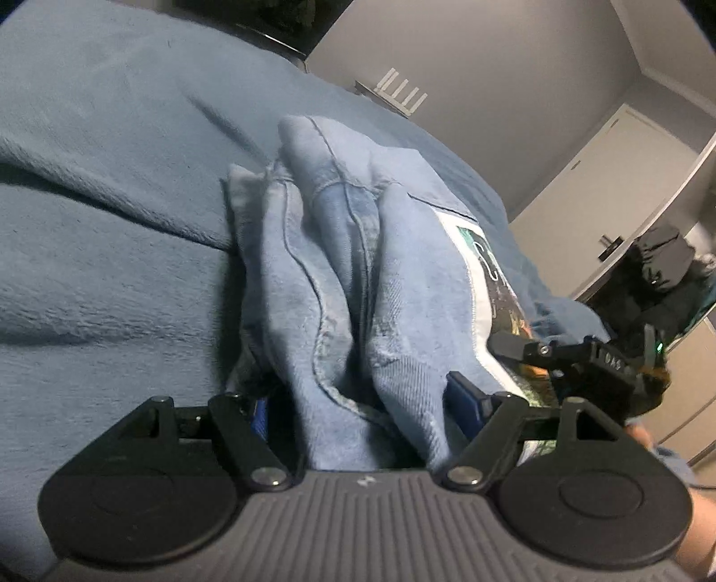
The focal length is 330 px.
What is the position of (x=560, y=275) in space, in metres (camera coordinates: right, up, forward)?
(1.525, 0.198, 2.272)

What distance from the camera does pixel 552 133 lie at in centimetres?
209.6

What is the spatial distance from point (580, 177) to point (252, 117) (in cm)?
287.9

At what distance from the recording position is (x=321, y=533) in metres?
0.046

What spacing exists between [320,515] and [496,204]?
3.448ft

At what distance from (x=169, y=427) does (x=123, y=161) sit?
0.679 ft

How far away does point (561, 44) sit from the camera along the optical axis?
1526mm

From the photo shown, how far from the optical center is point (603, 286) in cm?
162.6

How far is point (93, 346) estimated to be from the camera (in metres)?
0.113

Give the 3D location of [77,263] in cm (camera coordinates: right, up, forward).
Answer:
(-13.9, 1.8, 11.8)

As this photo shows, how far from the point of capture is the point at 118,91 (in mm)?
200

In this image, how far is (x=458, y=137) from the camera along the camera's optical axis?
196.0cm

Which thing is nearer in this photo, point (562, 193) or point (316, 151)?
point (316, 151)

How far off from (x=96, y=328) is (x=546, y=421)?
181 millimetres

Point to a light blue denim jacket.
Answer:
[339,287]

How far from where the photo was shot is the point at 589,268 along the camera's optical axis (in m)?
2.074

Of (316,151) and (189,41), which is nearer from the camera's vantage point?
(316,151)

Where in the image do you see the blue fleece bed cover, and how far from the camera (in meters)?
(111, 269), 0.136 meters

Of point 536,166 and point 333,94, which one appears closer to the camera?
point 333,94
